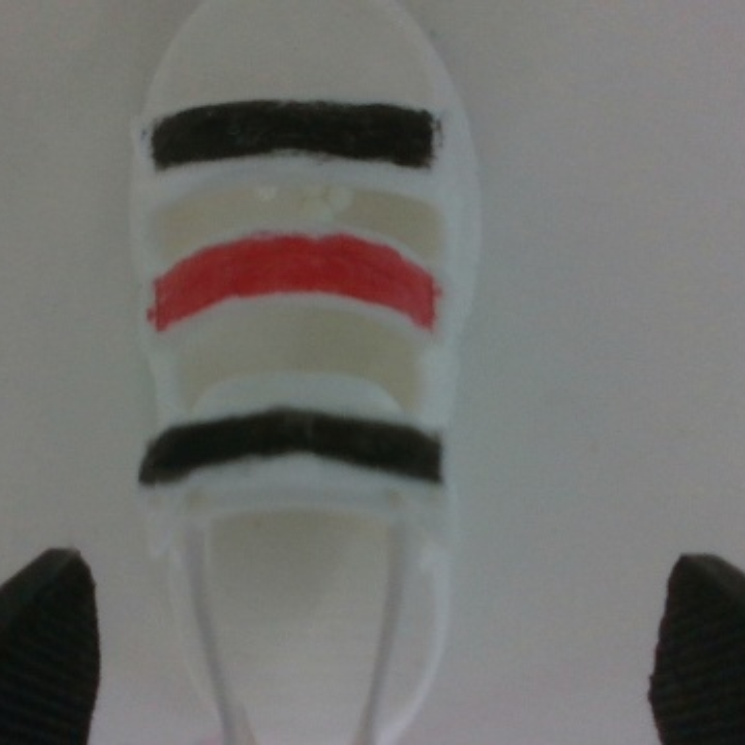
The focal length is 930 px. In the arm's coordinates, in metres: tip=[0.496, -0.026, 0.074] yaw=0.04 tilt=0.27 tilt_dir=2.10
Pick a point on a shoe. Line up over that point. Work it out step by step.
Shoe: pixel (290, 311)
Spot straight below the gripper: (398, 506)
Gap right in the picture ≈ -0.016 m
Gap up in the picture ≈ 0.038 m
Picture right, in the arm's axes = (cos(yaw), sin(yaw)) = (cos(0.04), sin(0.04)) = (0.999, 0.040)
Picture up, in the arm's axes = (-sin(yaw), cos(yaw)) = (-0.040, 0.999)
Move = gap right × picture right + gap up × picture up = -0.016 × (0.999, 0.040) + 0.038 × (-0.040, 0.999) = (-0.018, 0.037) m
New position = tip + move = (0.496, -0.026) + (-0.018, 0.037) = (0.478, 0.011) m
Length of the move = √((-0.018)² + 0.037²) = 0.041 m
Lined up before the move (within 0.02 m)? 0.041 ≥ 0.02, so no
